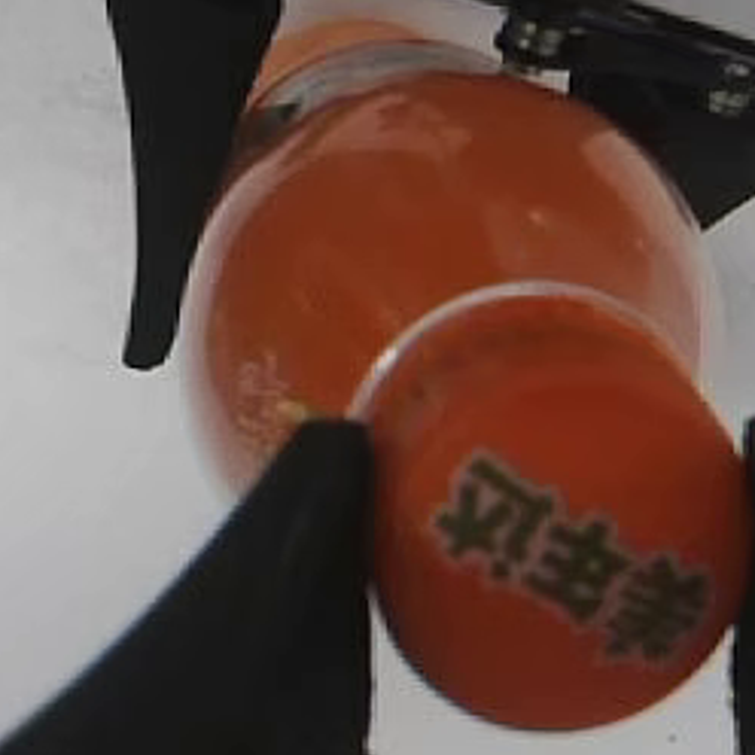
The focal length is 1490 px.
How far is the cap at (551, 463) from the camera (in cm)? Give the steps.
Real span ≈ 3.3 cm
Endpoints: (529, 286), (584, 727)
Span in the image = √((584 - 529)² + (727 - 286)²) = 444 px
Depth = focal length · real span / span in the image = 1490 · 3.3 / 444 = 11.1 cm
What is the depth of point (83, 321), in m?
0.323
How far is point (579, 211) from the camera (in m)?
0.149
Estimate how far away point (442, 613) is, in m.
0.105
